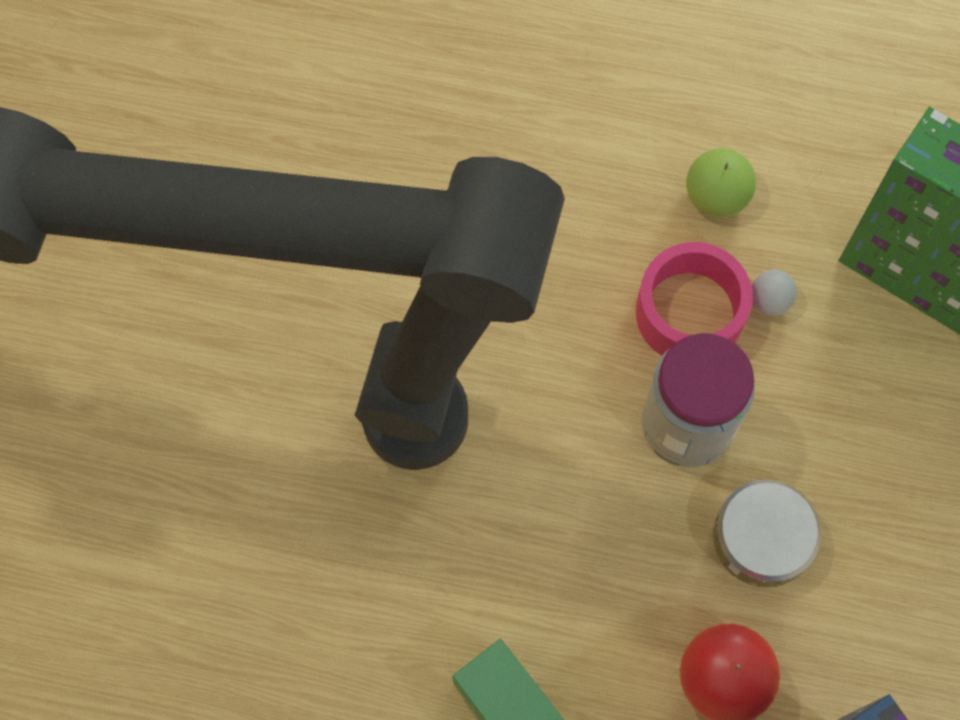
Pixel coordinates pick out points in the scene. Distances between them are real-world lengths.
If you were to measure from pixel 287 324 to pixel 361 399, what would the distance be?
17.9cm

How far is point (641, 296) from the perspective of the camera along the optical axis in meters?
1.30

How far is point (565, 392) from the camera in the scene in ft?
4.33

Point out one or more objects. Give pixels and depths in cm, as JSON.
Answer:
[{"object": "can", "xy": [767, 533], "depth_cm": 124.3}]

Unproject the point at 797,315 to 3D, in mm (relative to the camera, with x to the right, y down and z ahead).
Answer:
(279, -39, 1342)

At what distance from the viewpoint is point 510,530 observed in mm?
1282

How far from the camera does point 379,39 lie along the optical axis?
143.7 centimetres

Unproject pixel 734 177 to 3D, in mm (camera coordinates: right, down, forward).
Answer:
(221, -158, 1325)

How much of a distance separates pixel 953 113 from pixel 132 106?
2.489 feet

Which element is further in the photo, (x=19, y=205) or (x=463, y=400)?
(x=463, y=400)

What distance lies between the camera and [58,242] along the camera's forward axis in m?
1.37

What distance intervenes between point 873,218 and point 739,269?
4.70 inches

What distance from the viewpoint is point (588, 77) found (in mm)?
1421

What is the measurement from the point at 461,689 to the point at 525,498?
17.8 centimetres

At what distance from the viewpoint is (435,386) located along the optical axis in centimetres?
112.9

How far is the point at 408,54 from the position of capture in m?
1.43

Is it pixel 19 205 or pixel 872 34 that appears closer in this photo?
pixel 19 205
